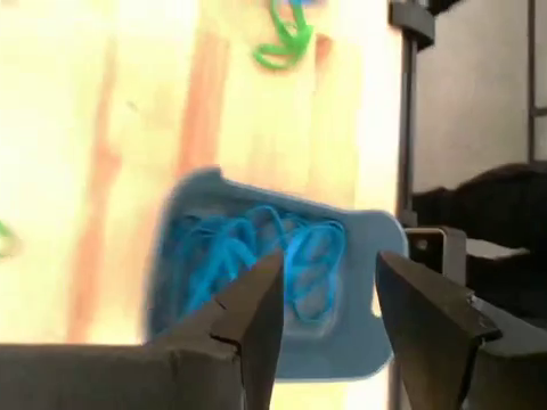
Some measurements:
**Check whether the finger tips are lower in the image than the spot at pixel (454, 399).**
No.

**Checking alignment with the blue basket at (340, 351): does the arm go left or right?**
Confirmed: right.

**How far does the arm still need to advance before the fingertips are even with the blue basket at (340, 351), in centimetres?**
About 10.2 cm along the axis.

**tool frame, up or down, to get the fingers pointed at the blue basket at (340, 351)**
Shift down.

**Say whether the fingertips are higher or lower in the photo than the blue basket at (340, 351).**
The fingertips are higher in the photo.

